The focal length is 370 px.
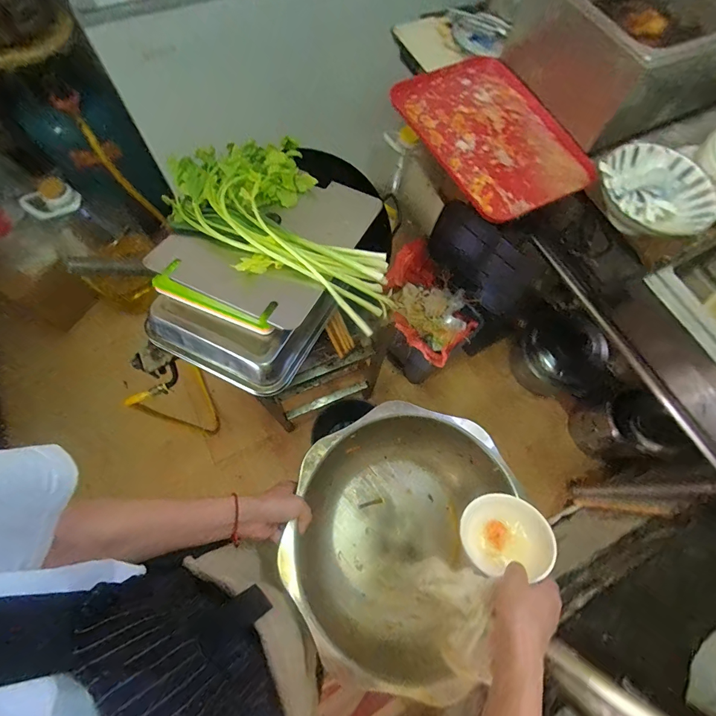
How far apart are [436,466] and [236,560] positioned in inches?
14.51

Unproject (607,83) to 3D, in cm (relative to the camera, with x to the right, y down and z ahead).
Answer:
(43.5, -48.1, 64.9)

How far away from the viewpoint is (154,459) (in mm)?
1218

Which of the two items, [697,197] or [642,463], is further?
[642,463]

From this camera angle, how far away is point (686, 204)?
0.645 m

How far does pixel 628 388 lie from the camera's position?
4.055 feet

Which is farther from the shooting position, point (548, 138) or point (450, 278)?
point (450, 278)

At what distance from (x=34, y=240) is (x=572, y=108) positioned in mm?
1655

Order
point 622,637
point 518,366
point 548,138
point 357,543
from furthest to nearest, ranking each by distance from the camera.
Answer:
1. point 518,366
2. point 622,637
3. point 548,138
4. point 357,543

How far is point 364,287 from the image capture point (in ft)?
1.904

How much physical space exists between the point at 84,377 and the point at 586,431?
5.404ft

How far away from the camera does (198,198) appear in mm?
595

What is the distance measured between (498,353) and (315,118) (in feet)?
3.492

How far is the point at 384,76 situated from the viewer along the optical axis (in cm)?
106.4

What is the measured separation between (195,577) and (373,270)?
45.9cm

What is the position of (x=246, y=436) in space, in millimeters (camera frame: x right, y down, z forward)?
(-409, 287, 1364)

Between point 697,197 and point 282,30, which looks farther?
point 282,30

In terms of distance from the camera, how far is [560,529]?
120.5cm

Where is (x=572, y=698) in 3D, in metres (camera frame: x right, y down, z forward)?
(0.368, 0.585, 0.637)

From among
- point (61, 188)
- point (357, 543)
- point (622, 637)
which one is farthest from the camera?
point (61, 188)

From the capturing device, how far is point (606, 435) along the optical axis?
4.175 ft

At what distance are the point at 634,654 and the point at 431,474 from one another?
2.403ft

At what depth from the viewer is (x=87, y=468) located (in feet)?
3.710
